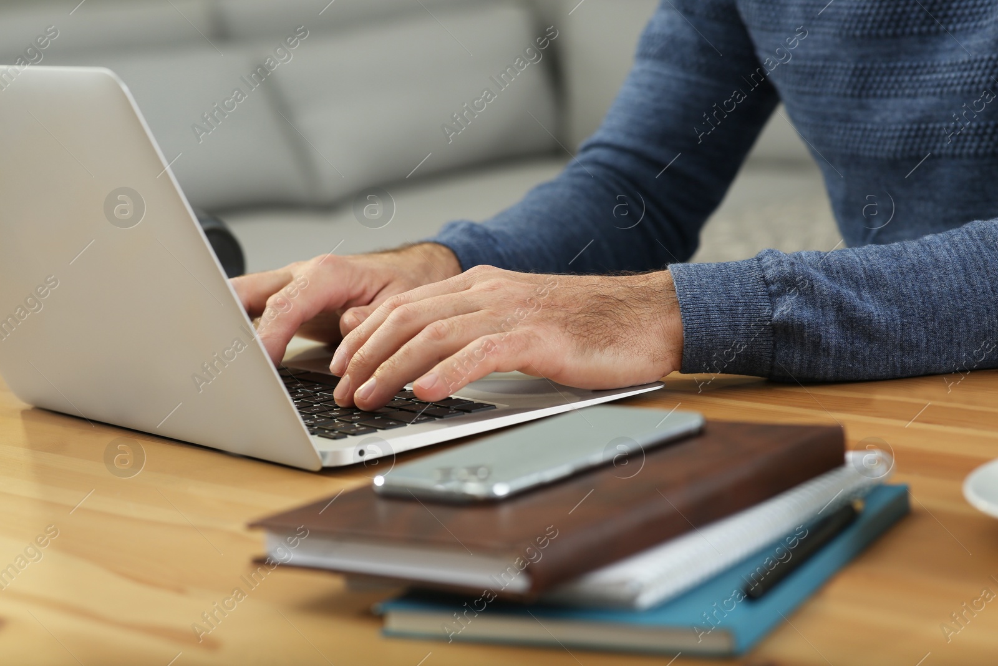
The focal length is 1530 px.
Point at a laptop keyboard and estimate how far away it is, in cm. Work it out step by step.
Location: (359, 419)
Edge pixels: (292, 399), (495, 407)
Size in pixels = sqrt((495 - 292)**2 + (407 - 399)**2) = 203 px
Real size ~ 9.9 cm
Distance from the camera = focal length * real size / size in pixels = 1530 * 9.9 / 203 = 74.6 cm
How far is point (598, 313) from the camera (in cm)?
77.5
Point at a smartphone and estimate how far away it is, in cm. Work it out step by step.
Location: (539, 454)
Edge pixels: (374, 489), (701, 417)
Size in pixels = sqrt((701 - 374)**2 + (489 - 417)**2) = 335 px
Real size ~ 12.5 cm
Distance from the camera = focal length * real size / size in pixels = 1530 * 12.5 / 335 = 57.1 cm
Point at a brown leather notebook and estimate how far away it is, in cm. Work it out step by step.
Location: (554, 514)
Edge pixels: (274, 557), (841, 461)
Size in pixels = sqrt((841 - 274)**2 + (557 - 461)**2) = 575 px
Real size ~ 20.1 cm
Distance from the camera = focal length * real size / size in pixels = 1530 * 20.1 / 575 = 53.5 cm
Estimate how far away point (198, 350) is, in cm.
68.1
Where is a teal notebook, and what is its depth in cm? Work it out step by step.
Location: (658, 625)
Edge pixels: (387, 633), (906, 509)
Size in pixels = sqrt((906 - 387)**2 + (633 - 509)**2) = 534 px
Real size ~ 18.1 cm
Distance from the camera = focal length * real size / size in pixels = 1530 * 18.1 / 534 = 51.9 cm
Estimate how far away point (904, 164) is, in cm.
102.8
